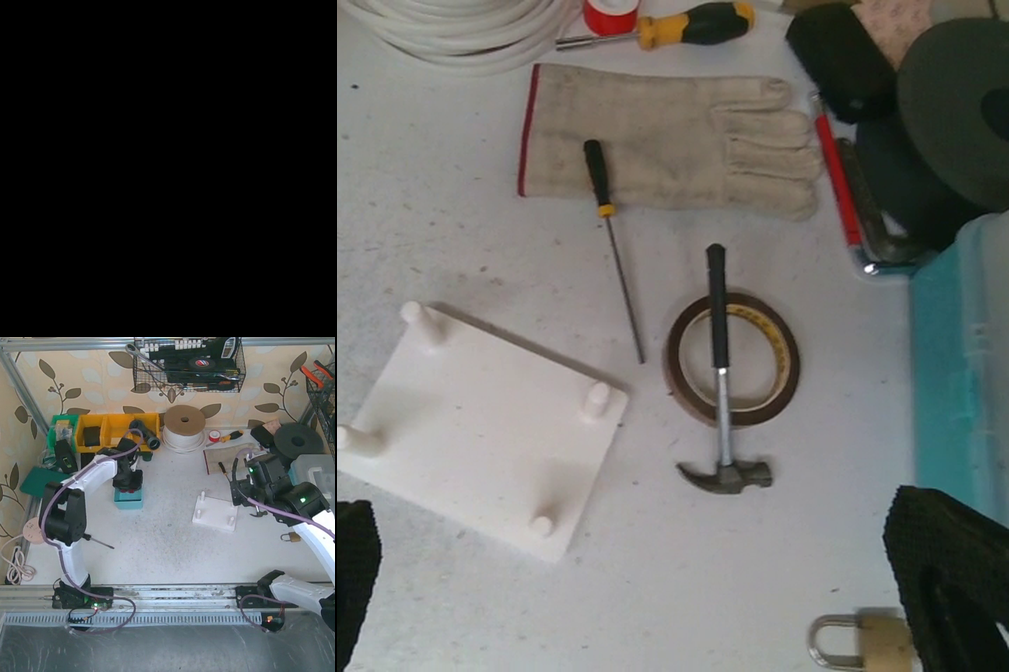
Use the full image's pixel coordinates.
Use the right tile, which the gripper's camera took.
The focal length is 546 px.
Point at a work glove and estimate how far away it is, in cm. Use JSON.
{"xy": [677, 133], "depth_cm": 44.3}
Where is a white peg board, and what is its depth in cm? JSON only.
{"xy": [475, 427], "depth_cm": 36.0}
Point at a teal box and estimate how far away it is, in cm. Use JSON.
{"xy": [999, 364], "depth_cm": 33.3}
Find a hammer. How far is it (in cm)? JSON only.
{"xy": [722, 406], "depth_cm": 36.5}
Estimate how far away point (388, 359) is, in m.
0.377
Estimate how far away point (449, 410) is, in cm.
36.1
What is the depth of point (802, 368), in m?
0.414
